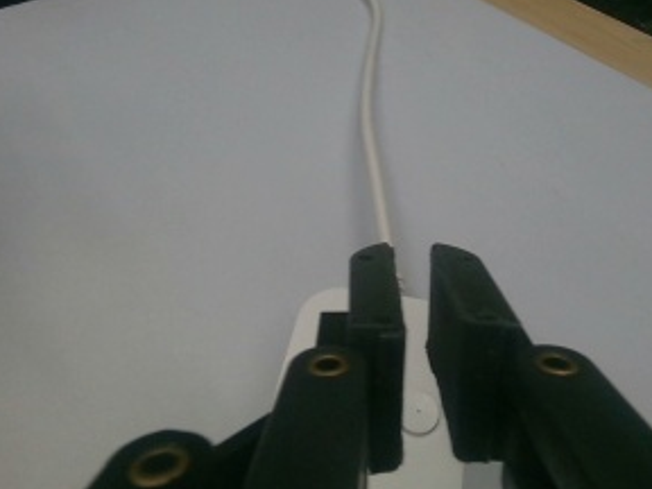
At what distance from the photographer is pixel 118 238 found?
26.0 centimetres

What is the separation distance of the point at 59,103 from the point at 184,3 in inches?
5.55

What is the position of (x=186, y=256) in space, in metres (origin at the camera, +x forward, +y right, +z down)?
(0.250, -0.069, 0.006)

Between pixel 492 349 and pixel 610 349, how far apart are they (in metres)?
0.175

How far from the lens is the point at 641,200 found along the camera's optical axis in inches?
10.28

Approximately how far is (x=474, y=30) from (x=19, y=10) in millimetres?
358

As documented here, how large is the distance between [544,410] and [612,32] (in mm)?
421

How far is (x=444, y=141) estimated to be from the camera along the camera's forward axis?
29.6 cm

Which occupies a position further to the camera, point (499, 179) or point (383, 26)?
point (383, 26)

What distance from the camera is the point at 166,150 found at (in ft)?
0.983

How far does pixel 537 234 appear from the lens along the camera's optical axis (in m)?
0.250

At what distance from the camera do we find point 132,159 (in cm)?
29.6

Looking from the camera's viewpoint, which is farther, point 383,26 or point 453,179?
point 383,26

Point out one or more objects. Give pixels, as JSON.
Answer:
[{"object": "strip", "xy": [315, 322]}, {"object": "cable", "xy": [367, 130]}]

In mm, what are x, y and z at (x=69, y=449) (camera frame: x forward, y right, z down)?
(195, -100, 80)

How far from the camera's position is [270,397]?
204mm

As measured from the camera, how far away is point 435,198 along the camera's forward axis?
268 millimetres

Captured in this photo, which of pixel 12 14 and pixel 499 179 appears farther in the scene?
pixel 12 14
